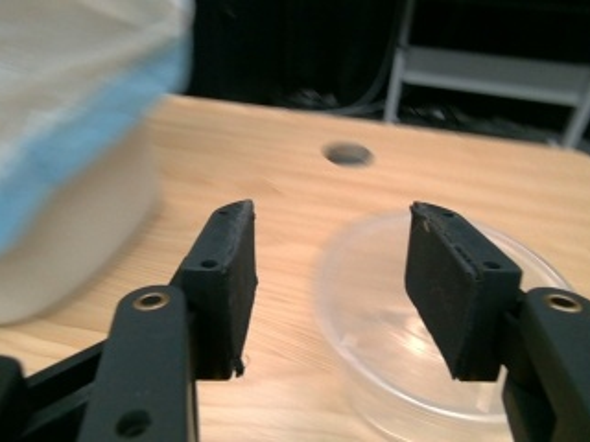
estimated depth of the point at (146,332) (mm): 61
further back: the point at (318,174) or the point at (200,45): point at (200,45)
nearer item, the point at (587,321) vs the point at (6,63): point at (587,321)
